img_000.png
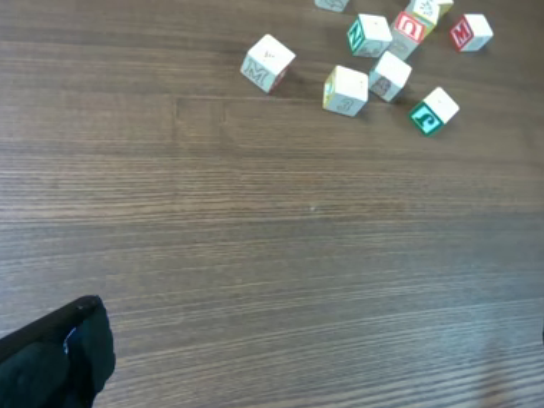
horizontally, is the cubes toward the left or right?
right
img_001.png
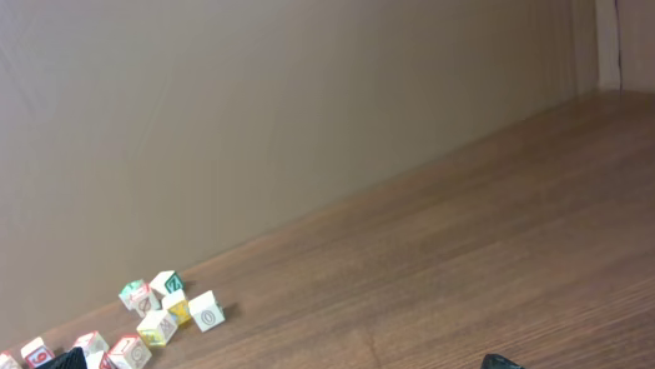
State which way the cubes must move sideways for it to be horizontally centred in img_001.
right
